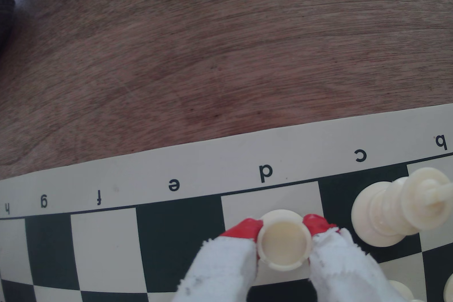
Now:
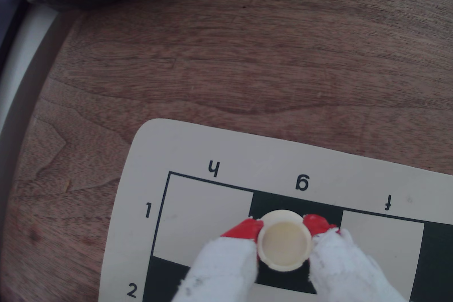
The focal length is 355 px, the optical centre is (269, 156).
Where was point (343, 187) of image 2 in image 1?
[67, 195]
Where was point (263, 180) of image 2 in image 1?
[27, 207]
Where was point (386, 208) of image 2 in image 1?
[99, 203]
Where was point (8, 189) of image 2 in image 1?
out of view
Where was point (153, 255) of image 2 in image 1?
[1, 279]
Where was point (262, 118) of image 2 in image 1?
[22, 161]
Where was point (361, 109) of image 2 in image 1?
[73, 123]
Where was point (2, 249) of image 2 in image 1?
out of view
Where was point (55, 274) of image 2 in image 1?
out of view
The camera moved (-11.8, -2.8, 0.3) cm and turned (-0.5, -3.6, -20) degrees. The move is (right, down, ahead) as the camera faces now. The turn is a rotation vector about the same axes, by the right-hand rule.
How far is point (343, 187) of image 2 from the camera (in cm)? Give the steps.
Match in image 1: (67, 195)
Lens distortion: too large to triangulate
Depth ~ 14.3 cm
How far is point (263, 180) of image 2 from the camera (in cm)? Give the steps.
Match in image 1: (27, 207)
Lens distortion: too large to triangulate
Depth ~ 14.5 cm
